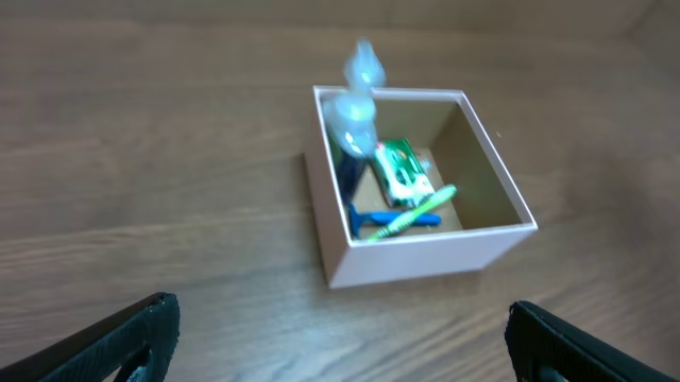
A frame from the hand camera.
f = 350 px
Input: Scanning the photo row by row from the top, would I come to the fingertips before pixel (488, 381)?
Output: Yes.
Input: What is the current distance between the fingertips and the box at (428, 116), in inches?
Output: 15 in.
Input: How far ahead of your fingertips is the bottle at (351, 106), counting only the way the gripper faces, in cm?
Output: 25 cm.
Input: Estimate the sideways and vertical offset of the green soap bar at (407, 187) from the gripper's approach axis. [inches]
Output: 3 in to the right, 4 in down.
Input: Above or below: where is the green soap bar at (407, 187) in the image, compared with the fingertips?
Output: Above.
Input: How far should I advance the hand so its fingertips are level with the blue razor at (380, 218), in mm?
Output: 270 mm.
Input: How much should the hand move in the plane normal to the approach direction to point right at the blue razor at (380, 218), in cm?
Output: 5 cm to the right, 13 cm down.
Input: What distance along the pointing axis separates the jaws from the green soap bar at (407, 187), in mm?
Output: 299 mm.
